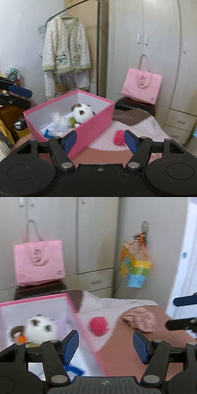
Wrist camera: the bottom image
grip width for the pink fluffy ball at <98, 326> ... 0.054 m
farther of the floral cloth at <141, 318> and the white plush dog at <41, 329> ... the floral cloth
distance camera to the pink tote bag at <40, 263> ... 0.898 m
